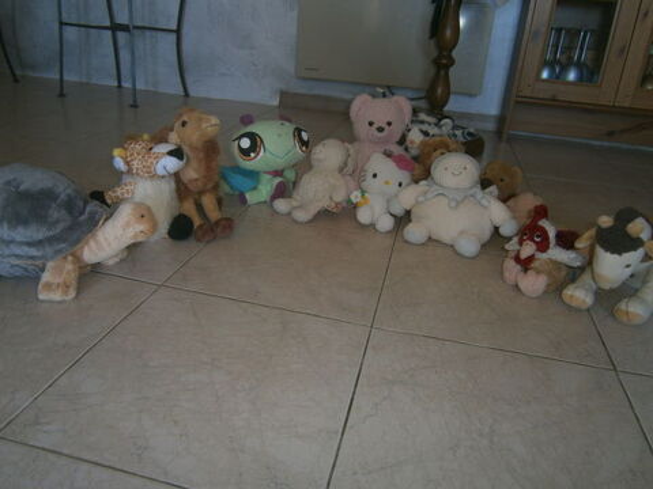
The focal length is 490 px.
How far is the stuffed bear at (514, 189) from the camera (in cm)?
112.9
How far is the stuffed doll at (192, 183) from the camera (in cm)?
97.6
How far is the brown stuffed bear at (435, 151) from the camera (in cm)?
121.5
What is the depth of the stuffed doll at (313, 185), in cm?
108.0
